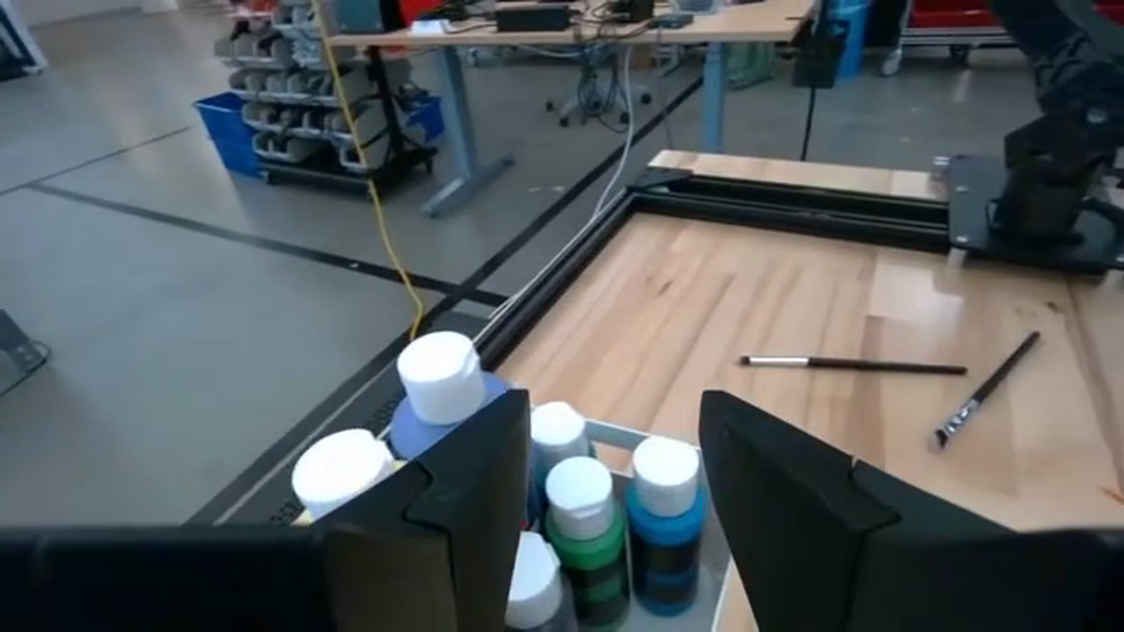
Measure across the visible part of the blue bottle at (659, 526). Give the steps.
Physical size ≈ 3.1 cm
Edge pixels: (629, 526), (703, 526)
Size in pixels = 703 - 629 = 74 px
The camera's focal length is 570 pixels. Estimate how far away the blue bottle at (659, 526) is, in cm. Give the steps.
Depth = focal length × physical size / size in pixels = 570 × 3.1 / 74 = 23.9 cm
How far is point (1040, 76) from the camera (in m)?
0.431
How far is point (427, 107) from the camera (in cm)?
313.6
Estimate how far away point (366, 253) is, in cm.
242.2
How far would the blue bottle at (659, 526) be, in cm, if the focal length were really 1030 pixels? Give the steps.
Depth = focal length × physical size / size in pixels = 1030 × 3.1 / 74 = 43.1 cm
